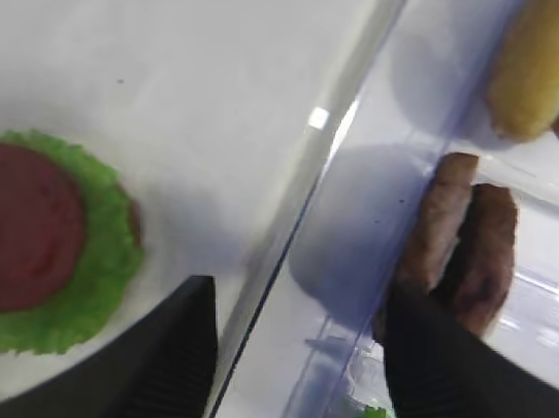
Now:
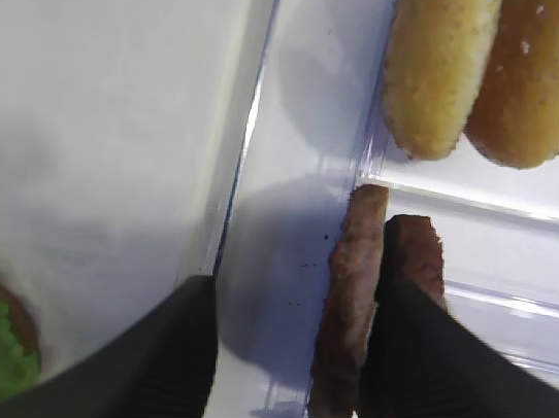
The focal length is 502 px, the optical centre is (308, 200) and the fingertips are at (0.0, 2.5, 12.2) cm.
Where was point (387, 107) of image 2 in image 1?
[493, 89]
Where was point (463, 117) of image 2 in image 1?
out of view
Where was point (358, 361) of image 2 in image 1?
[431, 283]
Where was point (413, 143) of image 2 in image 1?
[510, 122]
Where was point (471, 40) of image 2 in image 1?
out of view
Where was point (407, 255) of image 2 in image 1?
[486, 212]
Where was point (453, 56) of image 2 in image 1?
out of view
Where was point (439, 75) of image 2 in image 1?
[553, 63]
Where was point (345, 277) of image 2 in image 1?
[436, 212]
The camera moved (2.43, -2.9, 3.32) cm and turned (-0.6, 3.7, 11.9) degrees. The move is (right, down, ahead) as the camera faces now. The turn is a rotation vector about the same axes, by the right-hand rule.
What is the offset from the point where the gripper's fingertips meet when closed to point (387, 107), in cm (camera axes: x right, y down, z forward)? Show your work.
Same point in image 1: (493, 89)
Lens distortion: small
With the camera's turn undone = (493, 89) rotated by (0.6, -3.7, -11.9) degrees = (431, 54)
Disparity in y = 54 - 107 = -53 px
Pixels from centre = 54 - 200 = -146 px
Depth = (focal length × move down - pixels from centre × move ahead) / disparity = (502 × (-2.9) - (-146) × 3.32) / (-53) = (-1455.8 - (-484.72)) / (-53) = -971.08 / (-53) = 18.3 cm
Right of the camera = (x - centre x) × depth / focal length = (387 - 308) × 18.3 / 502 = 2.9 cm
Down from the camera = (y - centre y) × depth / focal length = (107 - 200) × 18.3 / 502 = -3.4 cm
Offset = (right, down, depth) - fingertips = (2.9, -3.4, 18.3) - (0.0, 2.5, 12.2) = (2.9, -5.9, 6.1) cm
Would closing now pinch that exact spot? no
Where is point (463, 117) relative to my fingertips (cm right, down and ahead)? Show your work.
Same point in image 1: out of view, so can't triangulate
Depth ≈ 16.0 cm
Right of the camera = (x - centre x) × depth / focal length = (463 - 308) × 16.0 / 502 = 4.9 cm
Down from the camera = (y - centre y) × depth / focal length = (117 - 200) × 16.0 / 502 = -2.6 cm
Offset = (right, down, depth) - fingertips = (4.9, -2.6, 16.0) - (0.0, 2.5, 12.2) = (4.9, -5.1, 3.8) cm
Would closing now pinch that exact spot? no
